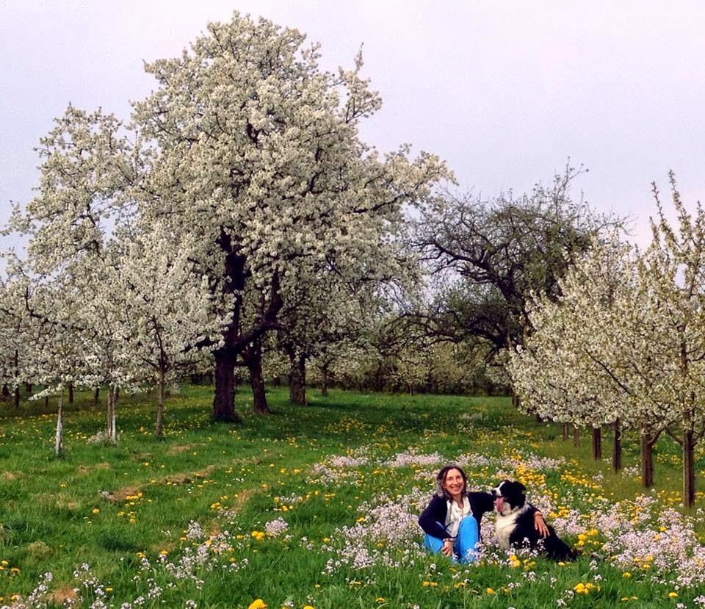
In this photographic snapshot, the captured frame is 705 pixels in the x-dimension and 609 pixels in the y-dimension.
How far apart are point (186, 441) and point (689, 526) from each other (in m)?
17.1

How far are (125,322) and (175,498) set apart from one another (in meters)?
10.3

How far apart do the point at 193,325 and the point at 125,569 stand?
52.0ft

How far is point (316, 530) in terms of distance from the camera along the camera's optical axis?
1096 centimetres

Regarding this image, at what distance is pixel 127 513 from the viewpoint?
1200 cm

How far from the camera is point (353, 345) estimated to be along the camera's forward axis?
31.4 metres

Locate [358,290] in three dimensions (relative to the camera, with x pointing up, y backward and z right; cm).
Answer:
(65, -2952, 29)

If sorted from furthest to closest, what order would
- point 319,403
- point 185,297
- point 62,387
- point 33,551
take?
point 319,403 → point 185,297 → point 62,387 → point 33,551

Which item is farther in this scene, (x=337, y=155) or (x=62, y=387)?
(x=337, y=155)

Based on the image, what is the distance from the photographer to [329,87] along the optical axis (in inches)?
1130

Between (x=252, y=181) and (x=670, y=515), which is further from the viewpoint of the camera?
(x=252, y=181)

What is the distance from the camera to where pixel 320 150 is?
27656 mm

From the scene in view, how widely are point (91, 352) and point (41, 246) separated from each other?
6677mm

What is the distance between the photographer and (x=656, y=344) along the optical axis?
1337 centimetres

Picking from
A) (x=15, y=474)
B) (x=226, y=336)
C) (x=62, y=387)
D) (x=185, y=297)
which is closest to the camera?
(x=15, y=474)

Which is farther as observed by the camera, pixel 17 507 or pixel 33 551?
pixel 17 507

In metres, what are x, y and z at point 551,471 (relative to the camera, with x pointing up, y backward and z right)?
(-4.59, -17.33, 5.46)

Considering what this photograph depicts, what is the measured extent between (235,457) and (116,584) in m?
12.8

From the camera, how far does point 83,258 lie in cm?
2673

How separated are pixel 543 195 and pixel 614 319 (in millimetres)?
21158

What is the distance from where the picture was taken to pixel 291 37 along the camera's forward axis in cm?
2919

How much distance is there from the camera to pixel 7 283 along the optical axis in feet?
86.5

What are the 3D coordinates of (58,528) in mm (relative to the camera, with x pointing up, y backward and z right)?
(-3807, -10750, -4999)
